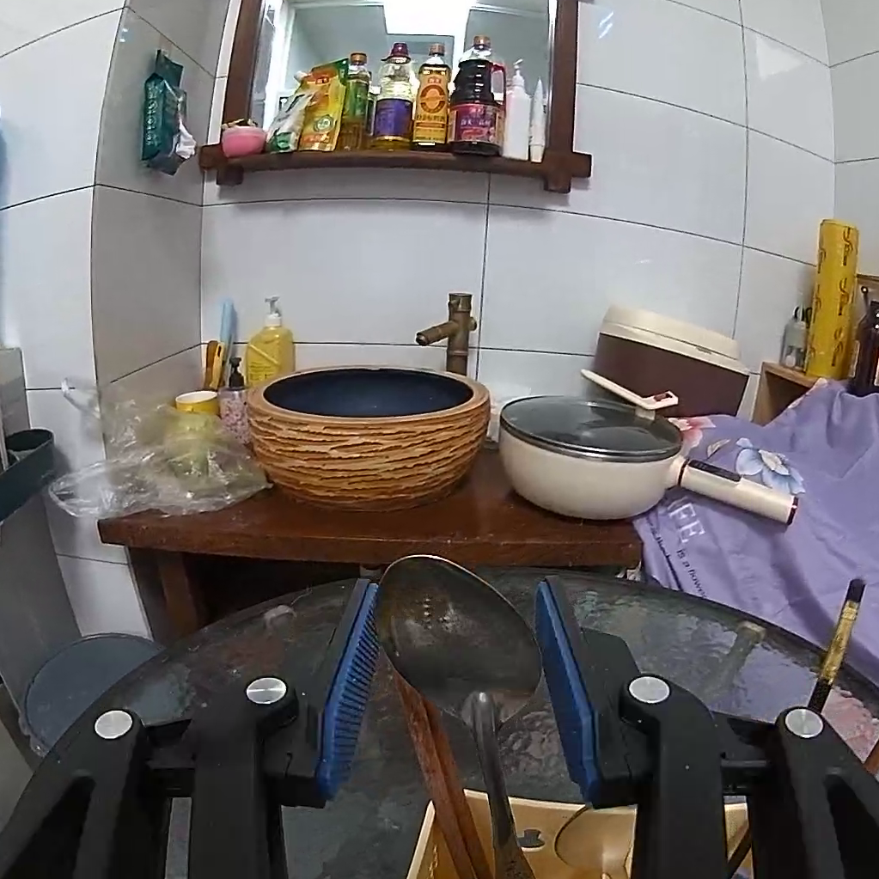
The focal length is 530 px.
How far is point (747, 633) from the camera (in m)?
0.504
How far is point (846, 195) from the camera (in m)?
0.934
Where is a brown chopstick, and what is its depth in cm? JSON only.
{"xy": [442, 772], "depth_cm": 16.5}
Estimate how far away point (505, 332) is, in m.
1.069
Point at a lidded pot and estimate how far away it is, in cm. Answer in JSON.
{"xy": [592, 462], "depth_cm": 68.1}
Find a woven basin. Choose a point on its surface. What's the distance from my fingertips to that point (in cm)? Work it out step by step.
Where the fingertips would meet: pixel (460, 592), depth ≈ 13.1 cm
Woven basin: pixel (369, 436), depth ≈ 66.4 cm
Forward = object depth − fingertip depth = 66.4 − 13.1 = 53.3 cm
Right of the fingertips ≈ -11.7 cm
Down from the fingertips ≈ -5.8 cm
Distance = √(forward² + right² + down²) = √(53.3² + (-11.7)² + (-5.8)²) = 54.9 cm
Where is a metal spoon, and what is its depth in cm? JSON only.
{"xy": [463, 643], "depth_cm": 11.9}
